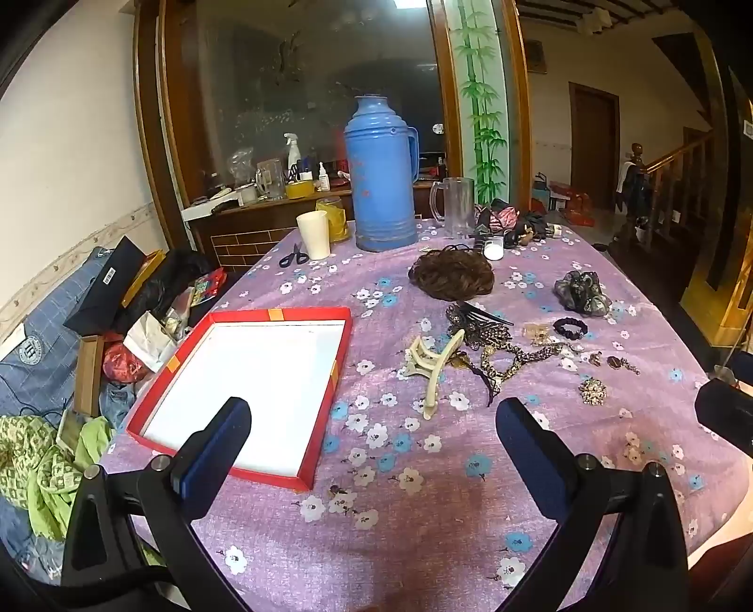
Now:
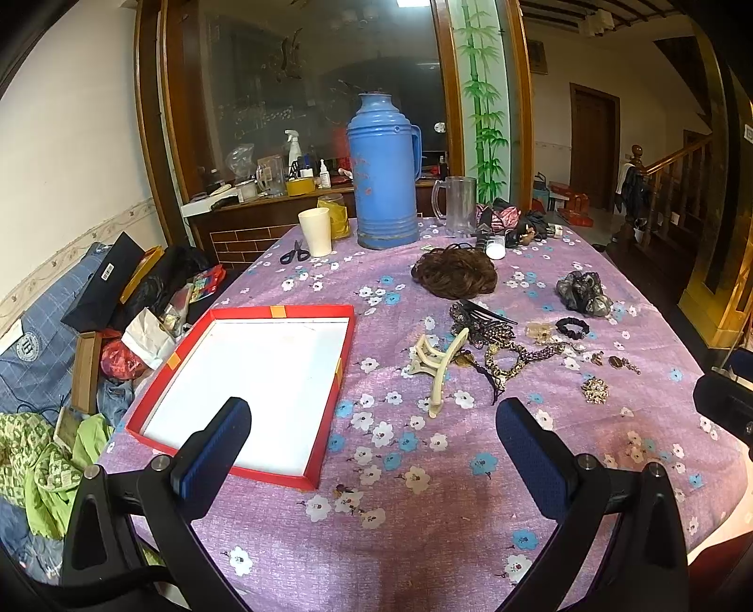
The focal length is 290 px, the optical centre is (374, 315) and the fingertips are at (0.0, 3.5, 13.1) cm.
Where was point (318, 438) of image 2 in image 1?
[313, 439]
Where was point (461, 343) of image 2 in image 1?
[457, 345]
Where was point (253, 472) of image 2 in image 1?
[249, 473]
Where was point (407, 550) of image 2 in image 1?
[399, 551]
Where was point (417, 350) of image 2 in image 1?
[412, 352]
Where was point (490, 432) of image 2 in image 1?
[485, 434]
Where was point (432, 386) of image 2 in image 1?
[426, 387]
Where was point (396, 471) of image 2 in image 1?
[390, 472]
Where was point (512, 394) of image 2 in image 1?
[510, 395]
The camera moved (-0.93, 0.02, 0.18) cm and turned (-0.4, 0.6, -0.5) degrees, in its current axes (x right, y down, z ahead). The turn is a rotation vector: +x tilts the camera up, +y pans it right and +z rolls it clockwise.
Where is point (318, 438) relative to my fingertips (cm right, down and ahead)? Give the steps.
Same point in image 1: (313, 439)
Lens distortion: small
Corrected for the turn = (313, 439) rotated by (0.4, -0.6, 0.5) degrees = (309, 436)
Parallax in x = 309 - 318 = -9 px, too small to triangulate
Depth by eye: about 24.5 cm
Right of the camera: about -5.1 cm
Down from the camera: about 11.2 cm
From the fingertips = (right, down, depth) - fingertips = (-5.1, 11.2, 24.5) - (0.0, 3.5, 13.1) = (-5.1, 7.7, 11.4) cm
Between the fingers? no
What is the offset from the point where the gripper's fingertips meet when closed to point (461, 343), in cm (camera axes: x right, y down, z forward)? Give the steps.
Same point in image 1: (457, 345)
Lens distortion: small
Corrected for the turn = (457, 345) rotated by (0.4, -0.6, 0.5) degrees = (453, 344)
Parallax in x = 453 - 461 = -8 px, too small to triangulate
Depth by eye: about 34.8 cm
Right of the camera: about 10.8 cm
Down from the camera: about 3.5 cm
From the fingertips = (right, down, depth) - fingertips = (10.8, 3.5, 34.8) - (0.0, 3.5, 13.1) = (10.8, 0.0, 21.7) cm
Between the fingers? no
